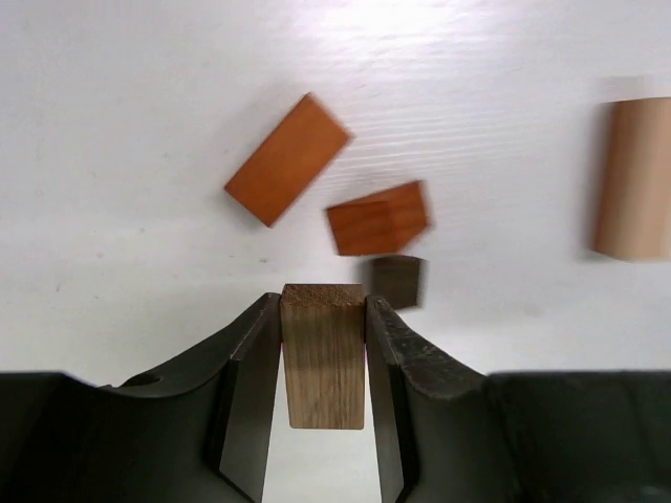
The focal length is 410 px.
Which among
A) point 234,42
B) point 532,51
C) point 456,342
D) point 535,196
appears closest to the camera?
point 234,42

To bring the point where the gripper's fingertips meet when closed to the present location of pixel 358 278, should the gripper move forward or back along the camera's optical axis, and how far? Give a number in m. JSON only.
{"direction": "forward", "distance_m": 0.091}

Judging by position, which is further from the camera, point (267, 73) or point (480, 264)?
point (480, 264)

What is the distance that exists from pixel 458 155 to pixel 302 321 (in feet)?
0.46

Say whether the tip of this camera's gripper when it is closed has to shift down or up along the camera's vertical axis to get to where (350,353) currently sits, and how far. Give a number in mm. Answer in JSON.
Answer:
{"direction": "down", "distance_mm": 19}

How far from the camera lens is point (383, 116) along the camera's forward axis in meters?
0.22

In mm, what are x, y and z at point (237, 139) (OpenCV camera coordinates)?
(-52, -60, 209)

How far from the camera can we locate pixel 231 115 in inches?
8.10

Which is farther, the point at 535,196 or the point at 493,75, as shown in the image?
the point at 535,196

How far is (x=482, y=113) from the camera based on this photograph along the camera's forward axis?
0.734 ft

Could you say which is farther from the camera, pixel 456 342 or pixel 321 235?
pixel 456 342

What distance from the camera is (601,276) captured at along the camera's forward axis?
0.26 metres

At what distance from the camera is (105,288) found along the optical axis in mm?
220

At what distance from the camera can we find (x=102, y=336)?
0.746 ft

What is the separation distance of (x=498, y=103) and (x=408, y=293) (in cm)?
11.6

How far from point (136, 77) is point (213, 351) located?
0.16 m

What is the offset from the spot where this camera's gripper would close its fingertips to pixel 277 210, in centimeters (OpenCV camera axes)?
(-2.3, -3.8, 4.4)

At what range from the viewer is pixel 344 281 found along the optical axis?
0.24m

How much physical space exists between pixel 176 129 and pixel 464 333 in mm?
205

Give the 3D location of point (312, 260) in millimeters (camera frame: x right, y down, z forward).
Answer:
(-15, 2, 233)

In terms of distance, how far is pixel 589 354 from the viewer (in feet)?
0.92

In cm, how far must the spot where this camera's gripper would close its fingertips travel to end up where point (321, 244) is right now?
8.5

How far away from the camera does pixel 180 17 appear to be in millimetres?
191

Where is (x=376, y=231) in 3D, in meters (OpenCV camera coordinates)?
(0.020, -0.013, 0.211)

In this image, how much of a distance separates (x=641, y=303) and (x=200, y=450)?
1.014 ft

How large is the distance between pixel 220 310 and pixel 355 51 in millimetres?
157

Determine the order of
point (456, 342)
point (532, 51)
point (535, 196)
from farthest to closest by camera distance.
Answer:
1. point (456, 342)
2. point (535, 196)
3. point (532, 51)
